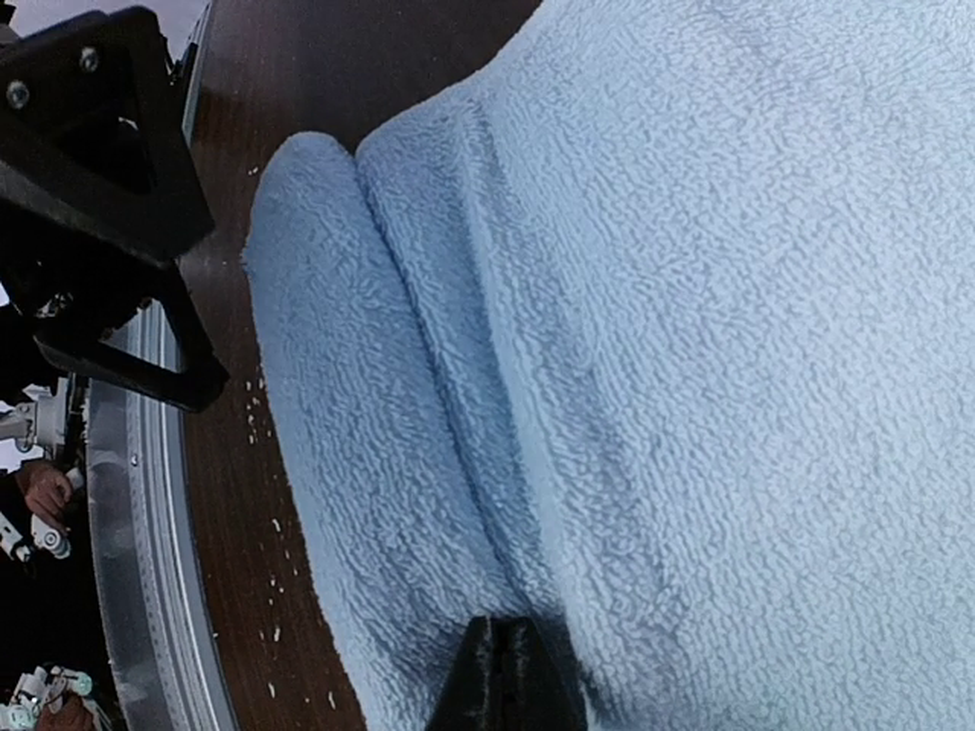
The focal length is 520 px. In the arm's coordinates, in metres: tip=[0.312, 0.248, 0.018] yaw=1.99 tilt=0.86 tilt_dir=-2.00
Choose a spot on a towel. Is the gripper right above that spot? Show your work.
Towel: pixel (617, 326)
Where the gripper would land: (503, 638)
Gap right in the picture ≈ 0.028 m
Gap up in the picture ≈ 0.058 m
Picture right, in the arm's axes = (cos(yaw), sin(yaw)) = (cos(1.99), sin(1.99)) = (-0.407, 0.913)
Picture up, in the arm's axes = (-sin(yaw), cos(yaw)) = (-0.913, -0.407)
Move = gap right * picture right + gap up * picture up = 0.028 * (-0.407, 0.913) + 0.058 * (-0.913, -0.407) = (-0.064, 0.002) m
Goal = tip + move = (0.312, 0.248) + (-0.064, 0.002) = (0.248, 0.250) m
Length of the move = sqrt((-0.064)^2 + 0.002^2) = 0.064 m
Lined up (within 0.02 m)? 0.064 >= 0.02, so no
